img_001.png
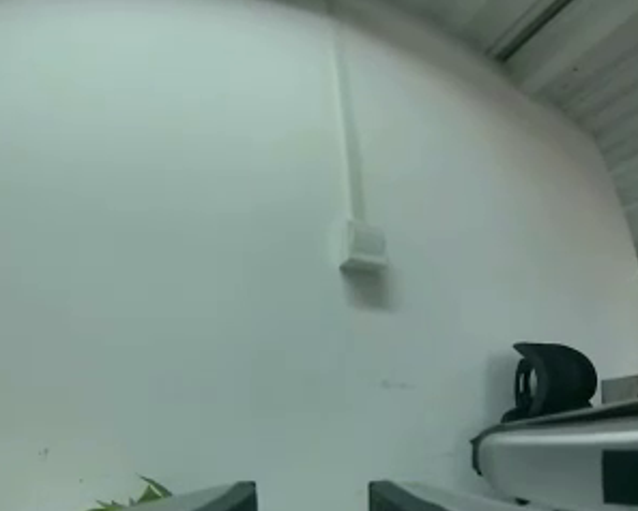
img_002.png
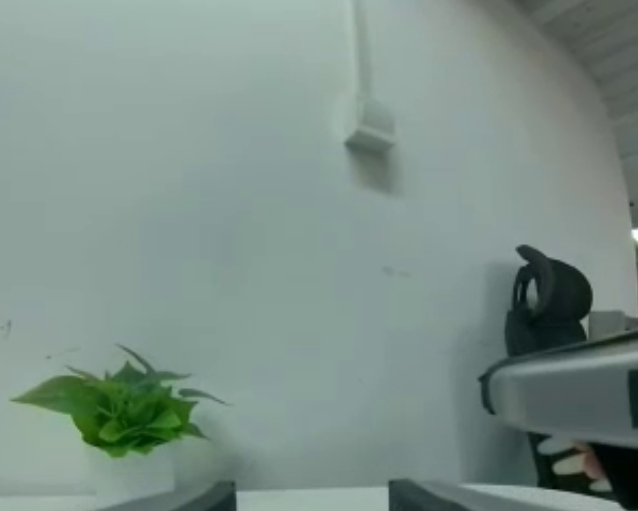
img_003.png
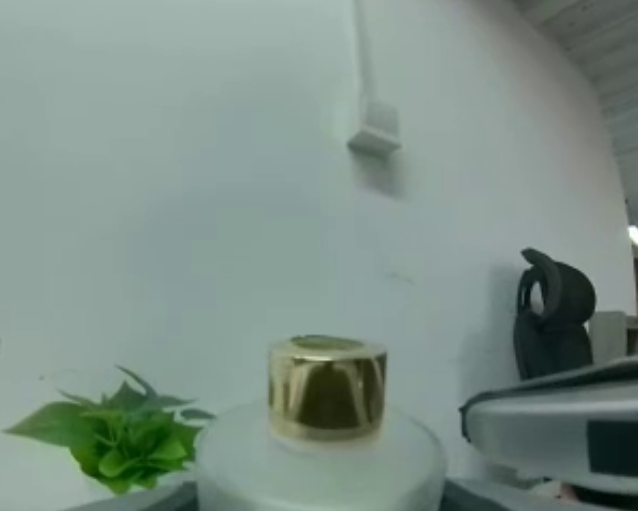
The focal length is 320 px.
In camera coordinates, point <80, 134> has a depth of 365 mm.
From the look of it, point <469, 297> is 622 mm from the camera.
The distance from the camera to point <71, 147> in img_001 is 522 mm.
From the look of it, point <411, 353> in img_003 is 520 mm from the camera.
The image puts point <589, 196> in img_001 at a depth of 1365 mm.
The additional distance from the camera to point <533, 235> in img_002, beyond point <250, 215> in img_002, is 362 mm.
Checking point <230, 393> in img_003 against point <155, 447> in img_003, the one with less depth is point <155, 447> in img_003.
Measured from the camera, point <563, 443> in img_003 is 78 mm away.
